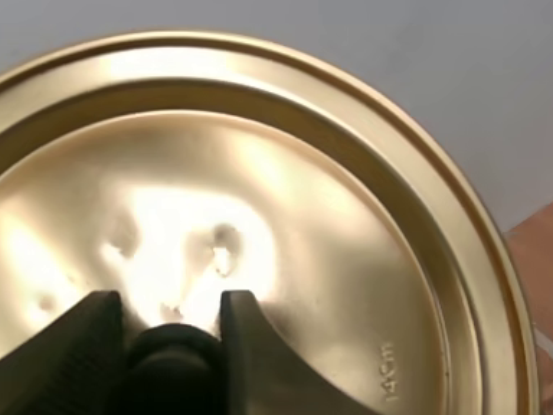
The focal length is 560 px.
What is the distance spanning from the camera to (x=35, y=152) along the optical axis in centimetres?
16.3

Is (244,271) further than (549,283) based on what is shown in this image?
No

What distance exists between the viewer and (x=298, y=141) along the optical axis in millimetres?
172

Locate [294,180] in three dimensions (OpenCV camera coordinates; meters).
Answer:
(0.005, -0.008, 0.169)

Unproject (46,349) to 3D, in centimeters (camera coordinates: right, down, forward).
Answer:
(-3.9, 2.4, 9.3)

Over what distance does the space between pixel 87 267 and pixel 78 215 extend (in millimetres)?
15

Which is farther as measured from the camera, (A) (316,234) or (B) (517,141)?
(B) (517,141)

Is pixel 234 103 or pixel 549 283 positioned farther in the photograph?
pixel 549 283

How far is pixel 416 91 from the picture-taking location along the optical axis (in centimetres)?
42.9

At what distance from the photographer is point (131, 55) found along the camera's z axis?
0.162m

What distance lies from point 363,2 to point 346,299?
0.827 feet

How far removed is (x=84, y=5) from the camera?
0.270m

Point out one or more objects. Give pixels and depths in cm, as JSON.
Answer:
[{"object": "round gold lid", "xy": [198, 201], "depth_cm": 16.4}]

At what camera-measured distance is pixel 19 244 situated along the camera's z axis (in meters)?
0.157

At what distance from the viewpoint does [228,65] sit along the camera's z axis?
0.538ft

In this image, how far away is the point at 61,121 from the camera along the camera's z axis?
0.162 meters

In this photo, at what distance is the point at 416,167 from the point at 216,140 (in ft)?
0.194

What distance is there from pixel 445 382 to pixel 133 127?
11.8 cm
